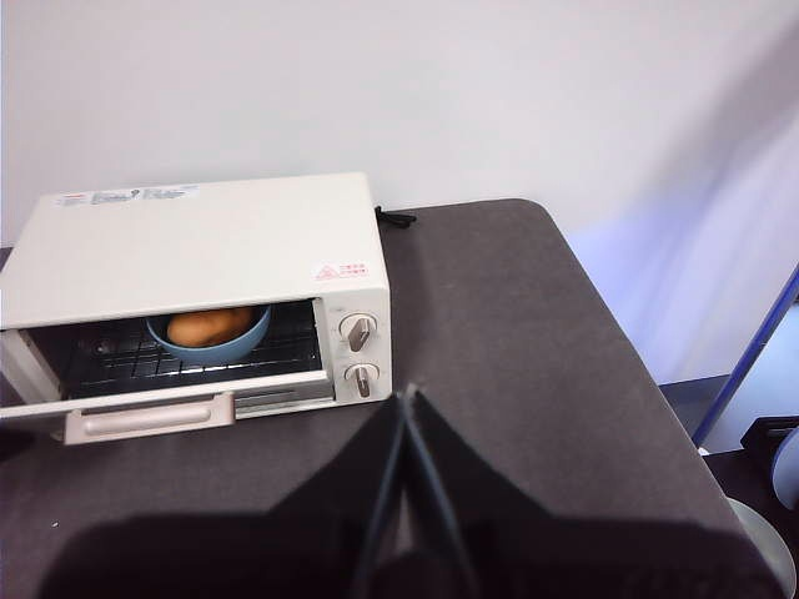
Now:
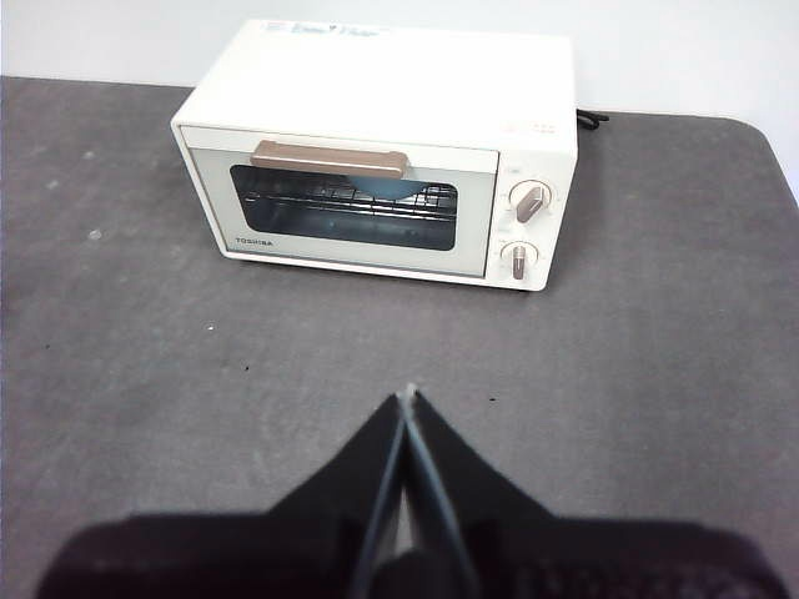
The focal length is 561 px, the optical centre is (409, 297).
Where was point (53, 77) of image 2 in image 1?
out of view
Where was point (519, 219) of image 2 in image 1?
[353, 348]
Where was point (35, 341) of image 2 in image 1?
out of view
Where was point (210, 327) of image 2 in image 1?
[54, 523]
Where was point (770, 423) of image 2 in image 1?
[601, 471]
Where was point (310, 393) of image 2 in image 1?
hidden
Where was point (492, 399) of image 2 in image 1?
hidden
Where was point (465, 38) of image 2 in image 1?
[269, 185]
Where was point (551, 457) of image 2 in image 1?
hidden
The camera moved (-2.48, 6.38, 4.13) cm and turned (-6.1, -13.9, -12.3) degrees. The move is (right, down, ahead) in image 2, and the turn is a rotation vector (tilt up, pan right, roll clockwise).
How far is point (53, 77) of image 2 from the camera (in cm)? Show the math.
In image 1: out of view, so can't triangulate
Depth by eye ≈ 93.3 cm
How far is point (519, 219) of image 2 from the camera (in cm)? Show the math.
In image 1: (353, 348)
Lens distortion: small
Without the rotation = (353, 348) rotated by (6.1, 13.9, 12.3) degrees = (486, 290)
Parallax in y = 290 - 219 = 71 px
Pixels from centre = 290 - 297 = -7 px
Depth = (focal length * move down - pixels from centre * move ahead) / parallax = (561 * 6.38 - (-7) * 4.13) / 71 = (3579.18 - (-28.91)) / 71 = 3608.09 / 71 = 50.8 cm
